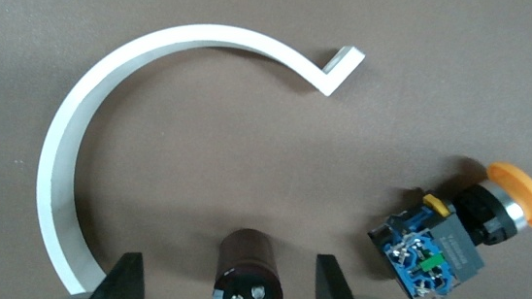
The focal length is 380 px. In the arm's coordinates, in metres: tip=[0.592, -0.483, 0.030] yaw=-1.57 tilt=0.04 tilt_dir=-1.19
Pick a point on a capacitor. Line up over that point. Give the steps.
Capacitor: at (247, 292)
Where the gripper would land: (228, 282)
Offset right in the image ≈ 0.008 m
Offset up in the image ≈ 0.002 m
Image right, in the arm's axes = (cos(yaw), sin(yaw)) = (cos(-1.57), sin(-1.57)) = (0.001, -1.000)
Image up, in the arm's axes = (-sin(yaw), cos(yaw)) = (1.000, 0.001)
Move = offset right × image right + offset up × image up = 0.008 × (0.001, -1.000) + 0.002 × (1.000, 0.001) = (0.002, -0.008) m
Target = tip + move = (0.592, -0.483) + (0.002, -0.008) = (0.594, -0.491) m
Length of the move = √(0.002² + (-0.008)²) = 0.008 m
Lined up already (within 0.02 m)? 0.008 < 0.02, so yes
